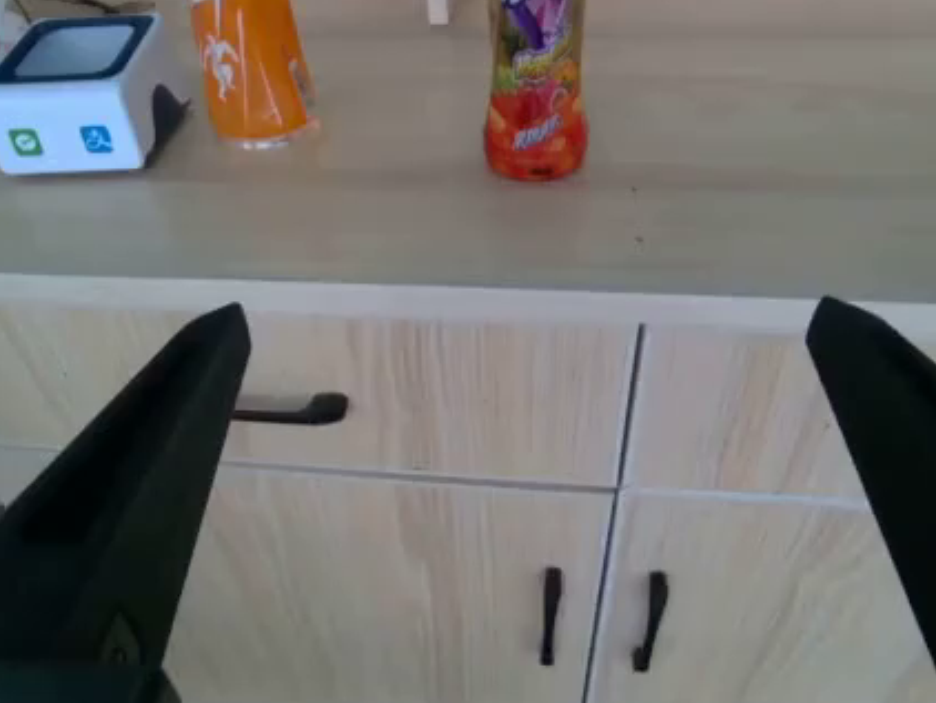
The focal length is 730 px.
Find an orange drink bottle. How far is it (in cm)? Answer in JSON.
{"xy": [258, 89], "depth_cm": 44.1}
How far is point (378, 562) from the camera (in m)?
0.548
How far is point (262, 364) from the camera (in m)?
0.402
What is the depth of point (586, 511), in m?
0.472
